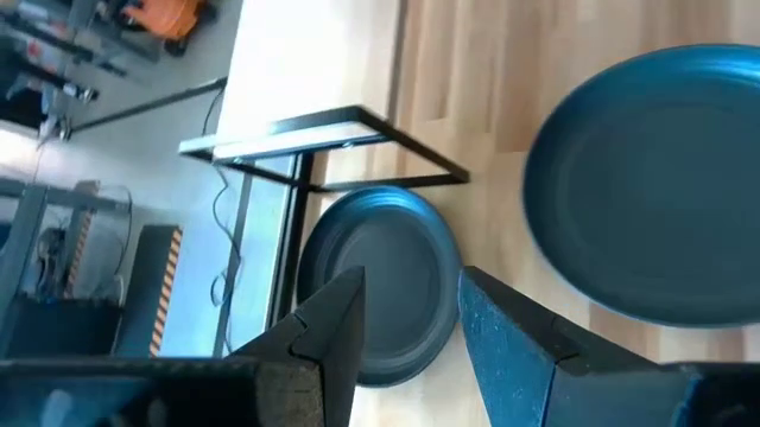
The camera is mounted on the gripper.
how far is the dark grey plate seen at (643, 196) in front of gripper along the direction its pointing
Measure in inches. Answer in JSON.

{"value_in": 7.0}

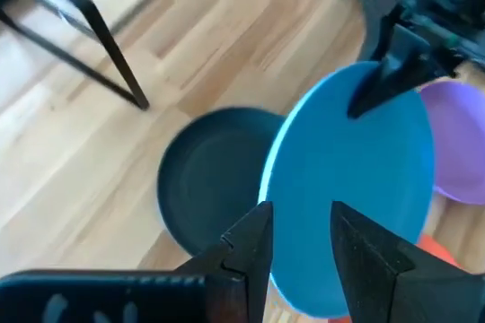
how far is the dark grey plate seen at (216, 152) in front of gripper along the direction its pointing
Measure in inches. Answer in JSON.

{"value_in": 9.7}

